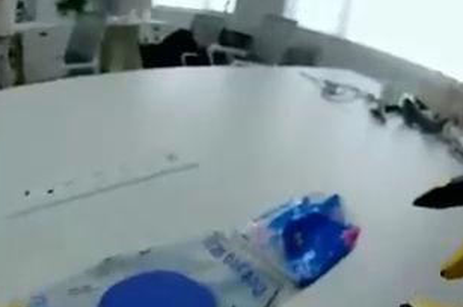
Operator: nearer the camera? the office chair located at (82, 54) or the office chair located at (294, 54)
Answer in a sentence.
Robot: Pretty sure it's the office chair located at (82, 54).
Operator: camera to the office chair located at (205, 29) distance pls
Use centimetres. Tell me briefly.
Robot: Roughly 269.5cm.
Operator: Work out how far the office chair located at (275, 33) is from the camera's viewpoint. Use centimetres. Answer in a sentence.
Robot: The office chair located at (275, 33) sits about 195.1cm away.
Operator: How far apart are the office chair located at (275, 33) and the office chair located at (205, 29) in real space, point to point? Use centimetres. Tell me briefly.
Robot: ~95.7cm
